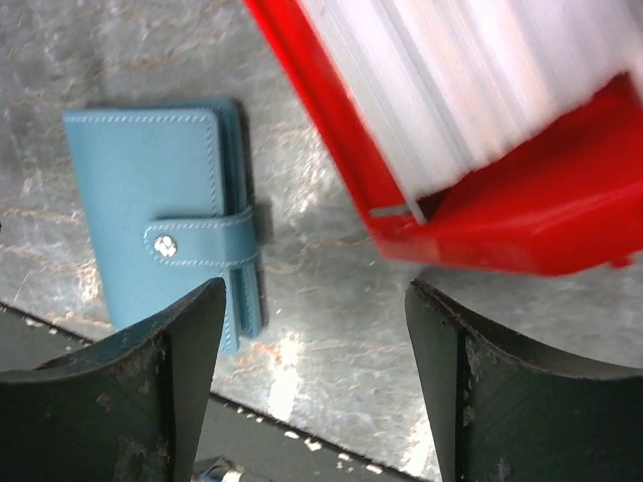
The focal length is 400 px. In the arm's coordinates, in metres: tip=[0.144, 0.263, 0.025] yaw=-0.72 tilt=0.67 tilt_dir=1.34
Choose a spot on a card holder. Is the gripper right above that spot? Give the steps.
Card holder: pixel (162, 171)
Going straight down, the gripper lands at: (327, 273)
Gap right in the picture: about -0.060 m
Gap up in the picture: about 0.043 m
Picture right, in the arm's axes = (cos(yaw), sin(yaw)) = (cos(-0.72), sin(-0.72)) = (0.752, -0.659)
Picture up, in the arm's axes = (-sin(yaw), cos(yaw)) = (0.659, 0.752)
Move = gap right * picture right + gap up * picture up = -0.060 * (0.752, -0.659) + 0.043 * (0.659, 0.752) = (-0.017, 0.072) m
Target = tip + move = (0.144, 0.263) + (-0.017, 0.072) = (0.127, 0.335) m
Length of the move = sqrt((-0.017)^2 + 0.072^2) = 0.074 m
Lined up (within 0.02 m)? 0.074 >= 0.02, so no
